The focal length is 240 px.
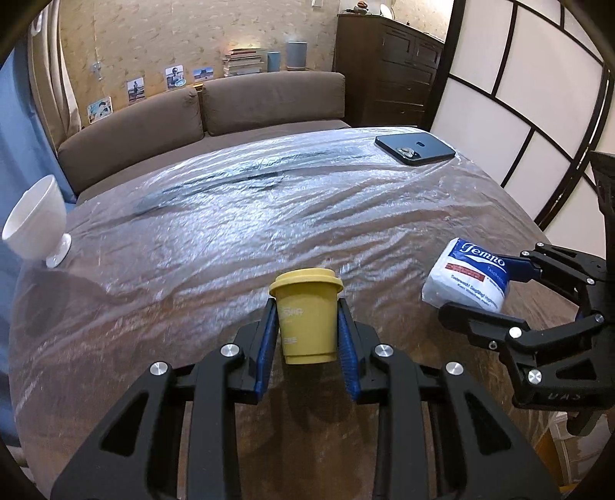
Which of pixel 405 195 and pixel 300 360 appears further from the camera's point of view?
pixel 405 195

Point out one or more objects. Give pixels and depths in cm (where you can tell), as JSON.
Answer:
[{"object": "small yellow lidded cup", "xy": [306, 319], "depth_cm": 9.8}, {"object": "brown sofa", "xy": [207, 115], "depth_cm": 110.1}, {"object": "pack", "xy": [467, 275], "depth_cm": 10.5}, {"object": "dark blue phone", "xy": [415, 149], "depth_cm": 27.5}, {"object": "white footed bowl", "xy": [36, 223]}, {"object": "round table", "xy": [230, 239], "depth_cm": 16.6}]

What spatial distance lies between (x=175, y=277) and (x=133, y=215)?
0.306ft

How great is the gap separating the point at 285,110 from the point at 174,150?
2.249ft

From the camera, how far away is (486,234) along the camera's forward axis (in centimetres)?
19.0

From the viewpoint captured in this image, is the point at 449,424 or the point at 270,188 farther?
the point at 270,188

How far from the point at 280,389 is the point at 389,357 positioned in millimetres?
65

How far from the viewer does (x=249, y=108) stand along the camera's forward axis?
3.779 feet

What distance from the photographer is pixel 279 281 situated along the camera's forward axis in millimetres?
107

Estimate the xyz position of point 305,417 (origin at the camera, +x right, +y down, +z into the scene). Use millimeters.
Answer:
(0, 83, 99)

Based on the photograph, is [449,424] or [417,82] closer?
[449,424]

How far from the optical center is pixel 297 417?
0.099 metres

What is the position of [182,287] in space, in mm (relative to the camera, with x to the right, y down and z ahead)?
(-79, 22, 139)

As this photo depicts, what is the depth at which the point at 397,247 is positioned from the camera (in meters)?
0.171

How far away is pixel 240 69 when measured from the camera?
1.085 metres

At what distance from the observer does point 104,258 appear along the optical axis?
146 mm

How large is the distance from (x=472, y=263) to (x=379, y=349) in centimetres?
8.1

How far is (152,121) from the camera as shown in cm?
93.6
